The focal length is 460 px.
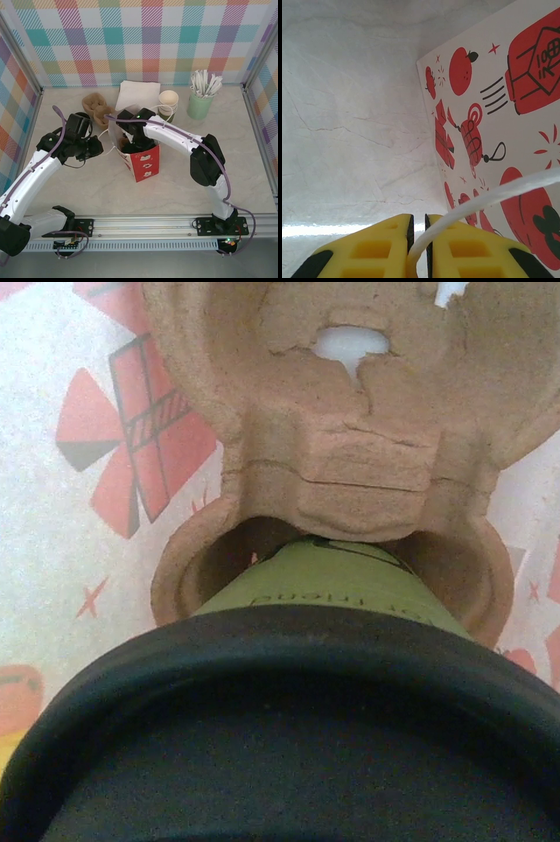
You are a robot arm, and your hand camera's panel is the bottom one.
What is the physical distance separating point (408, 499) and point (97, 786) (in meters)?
0.083

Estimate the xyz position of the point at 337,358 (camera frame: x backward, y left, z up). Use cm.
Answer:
(-13.7, -1.7, 6.1)

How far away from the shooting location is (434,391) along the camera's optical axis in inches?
4.65

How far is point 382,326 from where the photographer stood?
0.130 m

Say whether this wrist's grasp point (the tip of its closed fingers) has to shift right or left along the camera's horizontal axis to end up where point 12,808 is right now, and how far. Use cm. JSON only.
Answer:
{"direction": "left", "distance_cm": 4.1}

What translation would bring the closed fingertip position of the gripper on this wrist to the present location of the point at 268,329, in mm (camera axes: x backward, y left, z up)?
(-35, 8, 100)

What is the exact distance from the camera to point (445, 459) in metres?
0.104

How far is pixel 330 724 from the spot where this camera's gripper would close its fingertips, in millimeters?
46

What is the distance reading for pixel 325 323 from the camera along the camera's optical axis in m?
0.132

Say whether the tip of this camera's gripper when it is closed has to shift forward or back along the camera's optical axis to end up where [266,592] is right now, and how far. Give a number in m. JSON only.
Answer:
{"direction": "back", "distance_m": 0.018}

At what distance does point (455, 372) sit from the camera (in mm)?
121

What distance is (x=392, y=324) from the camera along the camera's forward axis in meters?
0.129

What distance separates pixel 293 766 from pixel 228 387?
0.081 metres

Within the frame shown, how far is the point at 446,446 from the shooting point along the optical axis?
0.103m

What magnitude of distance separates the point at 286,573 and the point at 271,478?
0.032m

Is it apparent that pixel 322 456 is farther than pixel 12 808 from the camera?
Yes

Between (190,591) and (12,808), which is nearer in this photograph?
(12,808)

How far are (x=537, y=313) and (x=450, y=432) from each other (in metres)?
0.033

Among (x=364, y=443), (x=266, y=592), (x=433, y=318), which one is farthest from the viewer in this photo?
(x=433, y=318)

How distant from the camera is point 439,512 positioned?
0.353 ft

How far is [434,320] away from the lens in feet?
0.415

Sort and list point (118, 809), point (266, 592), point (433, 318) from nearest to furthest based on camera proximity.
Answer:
point (118, 809) < point (266, 592) < point (433, 318)

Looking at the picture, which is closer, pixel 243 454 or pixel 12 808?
pixel 12 808

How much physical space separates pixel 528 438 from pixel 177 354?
0.078 m

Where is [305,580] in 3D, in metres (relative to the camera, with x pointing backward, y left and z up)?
(-0.079, -0.005, -0.003)

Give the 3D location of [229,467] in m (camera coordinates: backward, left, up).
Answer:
(-0.103, 0.011, 0.021)

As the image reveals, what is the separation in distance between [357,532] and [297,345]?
6.3cm
